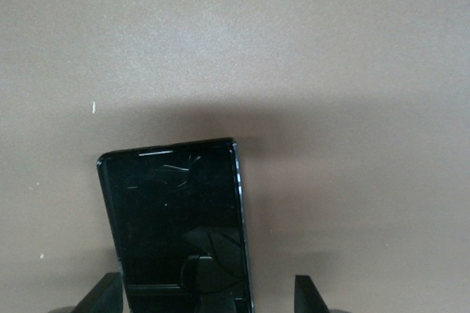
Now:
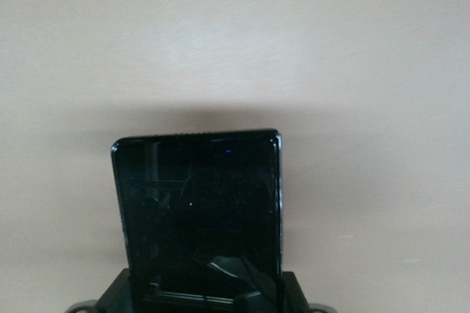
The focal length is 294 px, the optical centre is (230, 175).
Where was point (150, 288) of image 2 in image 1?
moved
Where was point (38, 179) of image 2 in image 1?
out of view
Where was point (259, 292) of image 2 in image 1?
moved
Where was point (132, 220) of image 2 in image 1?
moved
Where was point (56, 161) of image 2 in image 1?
out of view
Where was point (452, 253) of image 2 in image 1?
[87, 247]
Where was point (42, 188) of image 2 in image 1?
out of view
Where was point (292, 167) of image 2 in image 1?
out of view
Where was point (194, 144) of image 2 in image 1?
moved
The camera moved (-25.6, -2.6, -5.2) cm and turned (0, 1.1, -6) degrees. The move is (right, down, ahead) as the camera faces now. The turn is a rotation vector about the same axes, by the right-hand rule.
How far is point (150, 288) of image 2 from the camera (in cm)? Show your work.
In image 1: it moved, so can't triangulate
Estimated depth ≈ 13.6 cm
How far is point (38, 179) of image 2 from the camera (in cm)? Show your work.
In image 1: out of view, so can't triangulate
Estimated depth ≈ 20.1 cm
